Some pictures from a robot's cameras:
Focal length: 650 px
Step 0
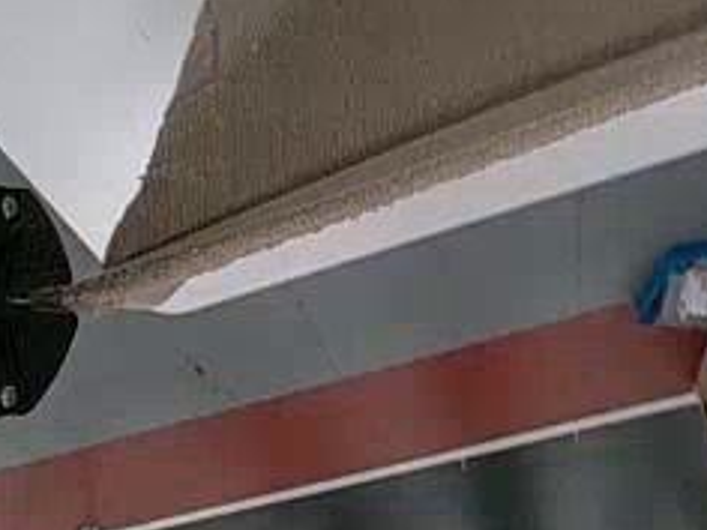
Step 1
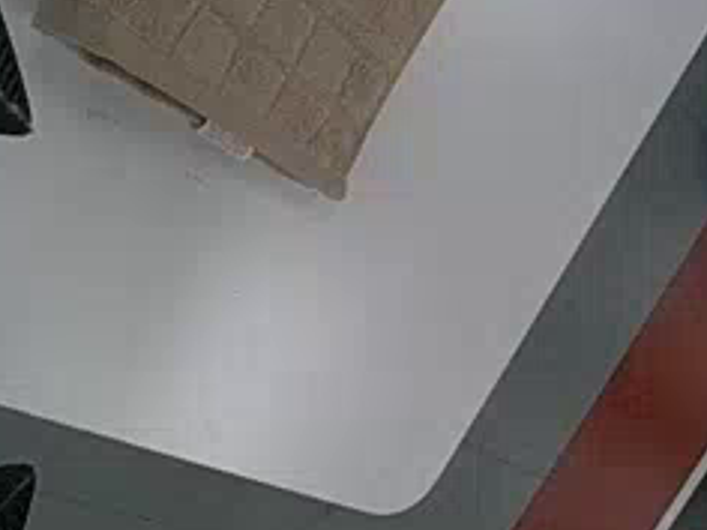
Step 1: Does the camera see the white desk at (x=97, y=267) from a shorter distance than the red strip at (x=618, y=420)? yep
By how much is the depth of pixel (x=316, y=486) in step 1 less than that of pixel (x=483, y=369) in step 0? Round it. 2.0 metres
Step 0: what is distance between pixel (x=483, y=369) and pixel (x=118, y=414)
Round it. 1.3 metres
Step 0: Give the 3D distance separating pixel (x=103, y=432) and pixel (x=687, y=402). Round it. 2.5 metres
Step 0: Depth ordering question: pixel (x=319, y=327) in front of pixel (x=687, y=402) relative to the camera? yep
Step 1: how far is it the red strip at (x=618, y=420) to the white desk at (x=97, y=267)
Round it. 2.2 metres
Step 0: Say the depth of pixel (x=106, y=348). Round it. 1.9 metres
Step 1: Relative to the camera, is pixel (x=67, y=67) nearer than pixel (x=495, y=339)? yep
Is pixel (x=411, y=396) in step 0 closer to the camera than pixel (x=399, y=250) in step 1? nope
